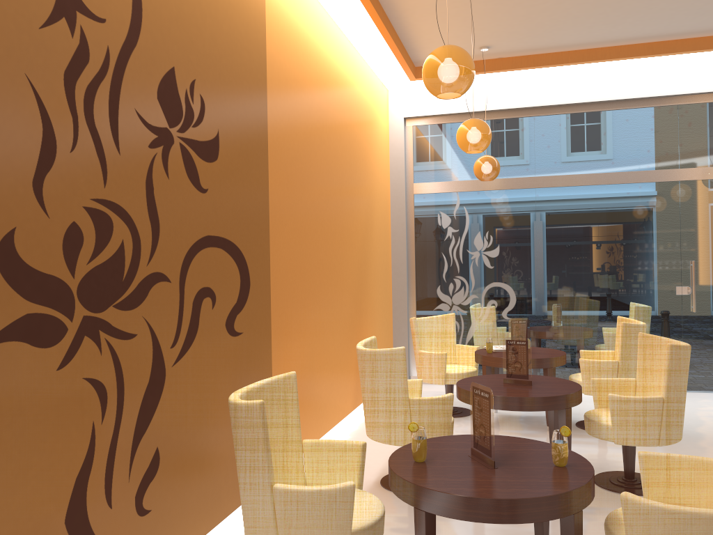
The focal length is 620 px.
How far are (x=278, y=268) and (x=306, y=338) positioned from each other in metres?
0.79

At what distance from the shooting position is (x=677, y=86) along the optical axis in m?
7.23

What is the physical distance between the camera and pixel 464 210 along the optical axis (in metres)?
7.97

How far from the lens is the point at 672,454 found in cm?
277

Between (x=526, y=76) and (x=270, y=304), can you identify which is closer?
(x=270, y=304)

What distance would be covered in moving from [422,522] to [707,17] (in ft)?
20.2

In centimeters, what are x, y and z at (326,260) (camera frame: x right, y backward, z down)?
(-26, -549, -6)

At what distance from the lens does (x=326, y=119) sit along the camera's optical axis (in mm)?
5563

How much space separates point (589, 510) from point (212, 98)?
337 centimetres

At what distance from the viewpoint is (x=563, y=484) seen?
7.87ft

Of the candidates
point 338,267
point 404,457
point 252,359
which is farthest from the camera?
point 338,267

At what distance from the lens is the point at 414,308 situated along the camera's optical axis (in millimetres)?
8141

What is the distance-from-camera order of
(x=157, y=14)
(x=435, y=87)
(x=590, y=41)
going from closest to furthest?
1. (x=157, y=14)
2. (x=435, y=87)
3. (x=590, y=41)

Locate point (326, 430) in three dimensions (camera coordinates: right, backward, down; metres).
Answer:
(-0.26, -5.40, 1.43)

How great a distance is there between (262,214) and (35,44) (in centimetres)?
205

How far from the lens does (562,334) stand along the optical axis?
7.66 m

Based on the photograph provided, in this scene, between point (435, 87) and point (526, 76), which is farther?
point (526, 76)

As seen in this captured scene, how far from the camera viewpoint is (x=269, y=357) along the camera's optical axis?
13.9 ft

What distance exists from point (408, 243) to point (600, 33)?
3.30 metres

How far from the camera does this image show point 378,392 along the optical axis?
163 inches

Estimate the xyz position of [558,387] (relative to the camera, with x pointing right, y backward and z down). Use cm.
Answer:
(141, -429, 84)

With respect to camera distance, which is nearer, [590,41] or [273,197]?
[273,197]

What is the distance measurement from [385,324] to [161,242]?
16.3 feet
